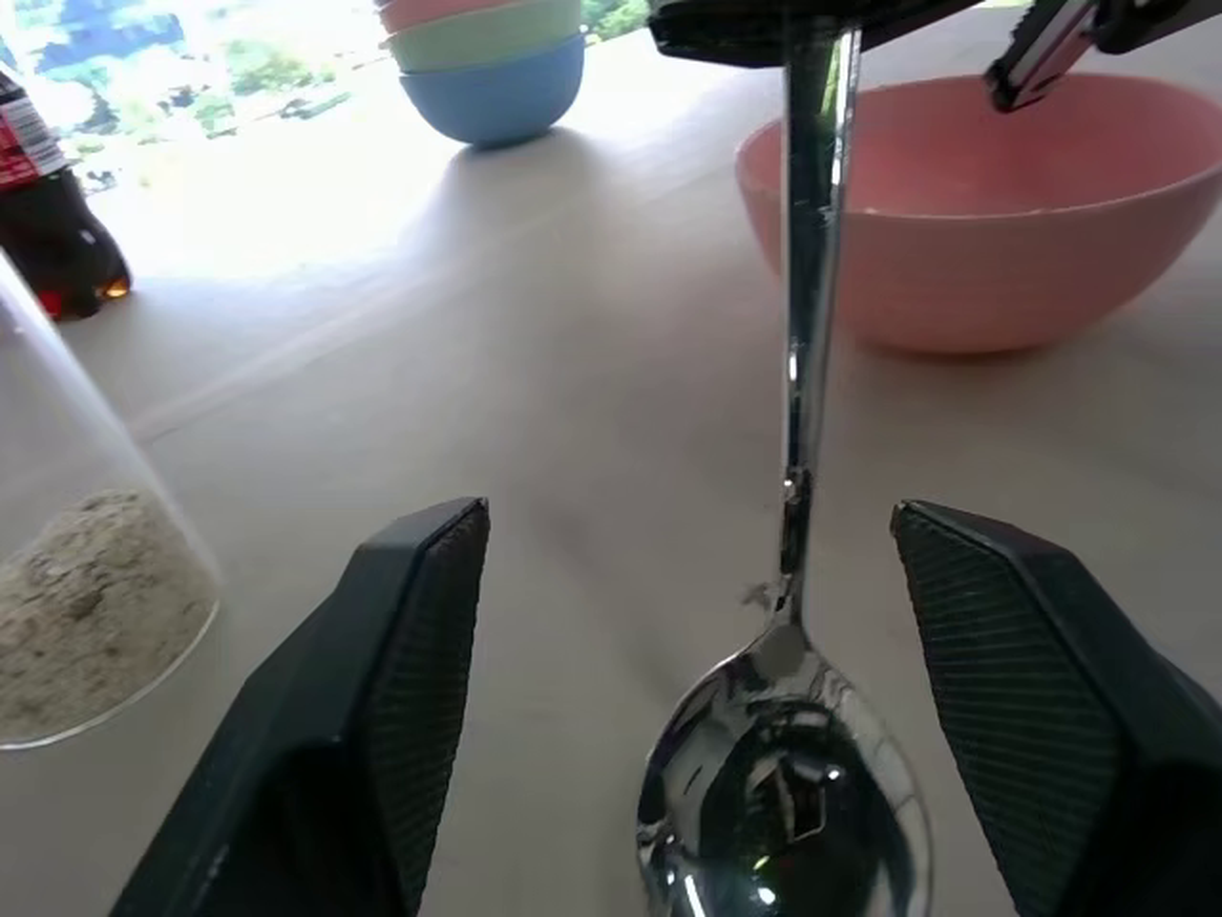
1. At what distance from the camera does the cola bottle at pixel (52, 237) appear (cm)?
Estimated at 36.6 cm.
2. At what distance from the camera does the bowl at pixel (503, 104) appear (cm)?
Estimated at 48.3 cm.
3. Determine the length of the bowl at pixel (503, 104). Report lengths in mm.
105 mm, roughly.
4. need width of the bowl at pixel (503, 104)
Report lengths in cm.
Best guess: 5.2 cm.
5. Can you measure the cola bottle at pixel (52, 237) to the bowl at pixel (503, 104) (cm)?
It's about 26.6 cm.
